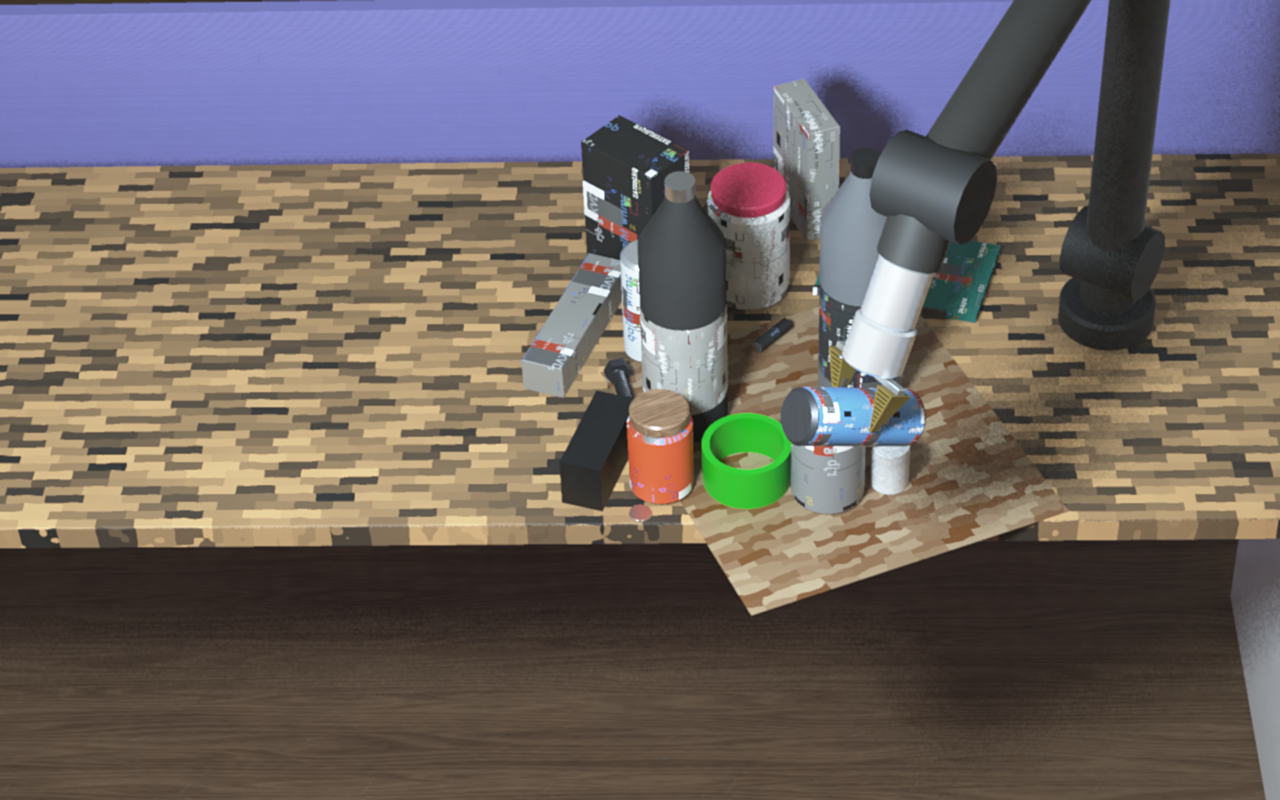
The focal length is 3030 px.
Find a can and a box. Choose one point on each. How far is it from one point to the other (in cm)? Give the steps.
Can: pixel (847, 418), depth ~ 271.1 cm
Box: pixel (805, 152), depth ~ 330.2 cm
Difference across the image ~ 28.6 cm
Depth difference = 330.2 - 271.1 = 59.1 cm
Total distance = sqrt(difference across the image**2 + depth difference**2) = sqrt(28.6**2 + 59.1**2) = 65.7 cm
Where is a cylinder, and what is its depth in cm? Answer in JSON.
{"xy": [889, 468], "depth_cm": 305.2}
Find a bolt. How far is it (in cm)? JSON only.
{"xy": [619, 376], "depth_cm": 319.2}
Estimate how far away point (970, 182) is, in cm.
261.8
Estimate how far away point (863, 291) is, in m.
3.043
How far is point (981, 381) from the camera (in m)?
3.200
